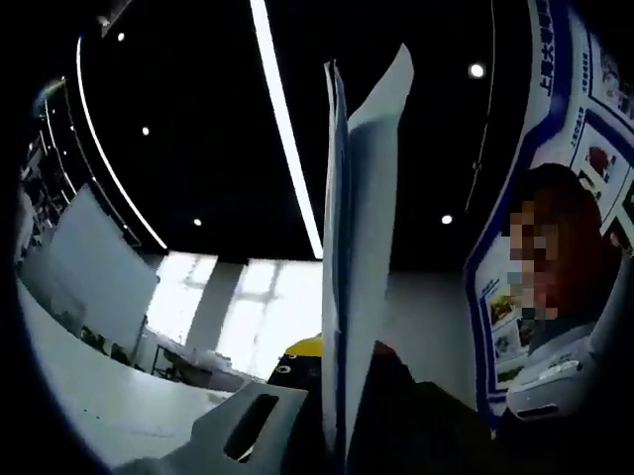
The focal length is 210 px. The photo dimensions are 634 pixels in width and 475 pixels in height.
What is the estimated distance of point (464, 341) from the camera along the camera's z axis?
6.592ft

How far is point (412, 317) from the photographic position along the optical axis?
2372 mm

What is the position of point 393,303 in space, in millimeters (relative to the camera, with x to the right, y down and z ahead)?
(743, 842, 2542)

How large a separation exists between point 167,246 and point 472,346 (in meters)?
5.686

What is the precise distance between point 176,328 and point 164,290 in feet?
3.205

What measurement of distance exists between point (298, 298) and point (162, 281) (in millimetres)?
2980

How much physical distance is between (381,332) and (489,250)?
1629 mm

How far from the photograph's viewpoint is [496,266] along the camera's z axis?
177.1 cm

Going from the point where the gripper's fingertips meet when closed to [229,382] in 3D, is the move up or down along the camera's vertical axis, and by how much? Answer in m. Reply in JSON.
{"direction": "down", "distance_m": 1.437}

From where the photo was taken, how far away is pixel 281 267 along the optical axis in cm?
310.7

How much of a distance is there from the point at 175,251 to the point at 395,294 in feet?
14.553

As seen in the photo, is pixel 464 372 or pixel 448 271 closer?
pixel 464 372

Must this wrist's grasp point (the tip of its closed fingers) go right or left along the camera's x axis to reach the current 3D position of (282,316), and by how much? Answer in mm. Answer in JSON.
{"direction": "left", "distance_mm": 705}

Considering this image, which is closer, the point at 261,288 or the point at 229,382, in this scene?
the point at 229,382

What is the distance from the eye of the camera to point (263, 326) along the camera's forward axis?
2485 mm

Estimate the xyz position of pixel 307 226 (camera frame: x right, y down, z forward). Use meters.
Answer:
(-0.314, -0.132, 2.282)

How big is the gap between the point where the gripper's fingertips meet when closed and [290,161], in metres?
1.767

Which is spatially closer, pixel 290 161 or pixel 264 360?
pixel 290 161

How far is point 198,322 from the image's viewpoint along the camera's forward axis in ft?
8.185

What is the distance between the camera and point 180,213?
9.346 feet

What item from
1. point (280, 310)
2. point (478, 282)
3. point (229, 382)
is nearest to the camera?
point (229, 382)

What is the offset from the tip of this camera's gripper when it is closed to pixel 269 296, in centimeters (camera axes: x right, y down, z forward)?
(-94.0, 77.8, 266.7)

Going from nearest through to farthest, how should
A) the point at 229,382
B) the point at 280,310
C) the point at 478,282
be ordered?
the point at 229,382, the point at 478,282, the point at 280,310

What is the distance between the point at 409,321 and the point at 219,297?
2.771m

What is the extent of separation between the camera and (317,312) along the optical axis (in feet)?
8.464

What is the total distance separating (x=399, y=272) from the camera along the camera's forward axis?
2828 mm

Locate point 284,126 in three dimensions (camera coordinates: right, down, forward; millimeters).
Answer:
(-404, -880, 1441)
